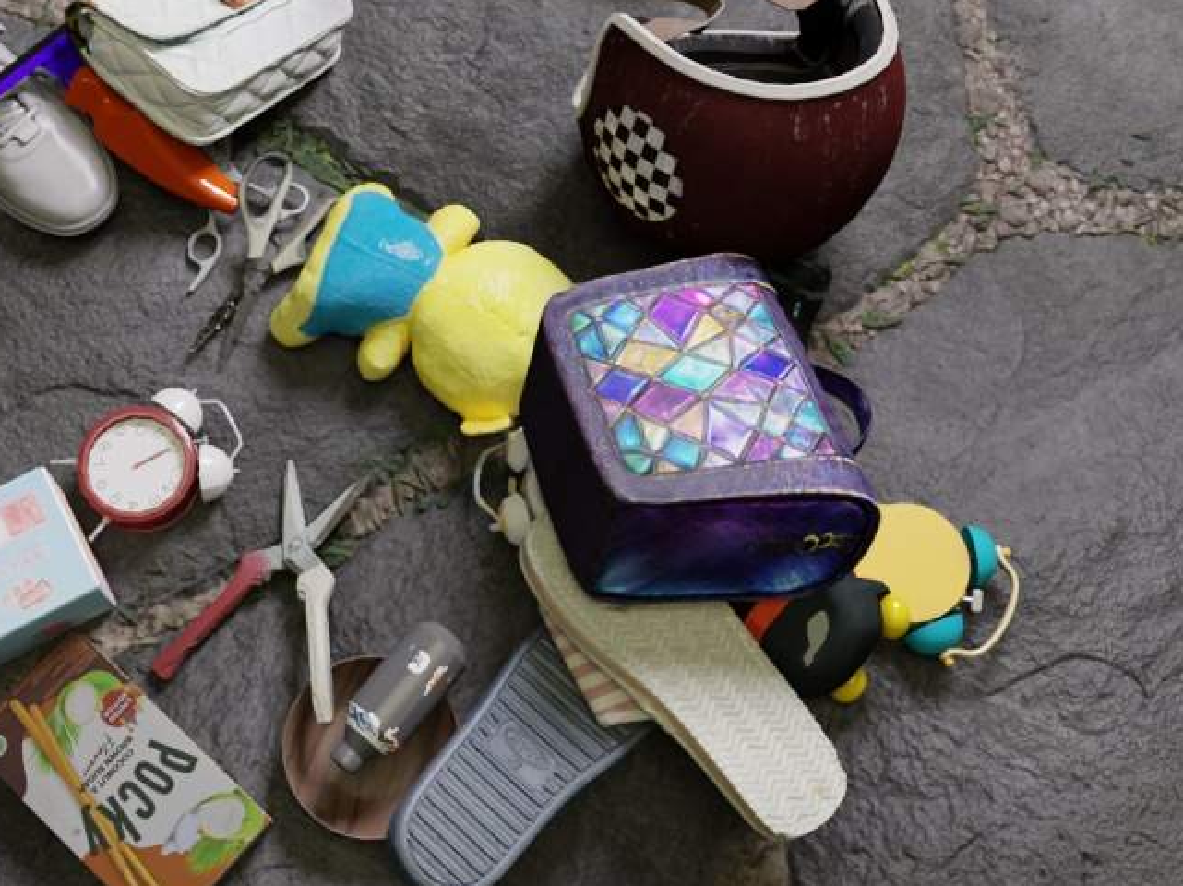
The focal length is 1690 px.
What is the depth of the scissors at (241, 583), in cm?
116.1
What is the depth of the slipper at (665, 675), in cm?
110.8
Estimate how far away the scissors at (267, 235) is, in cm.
124.6
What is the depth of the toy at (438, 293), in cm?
121.5
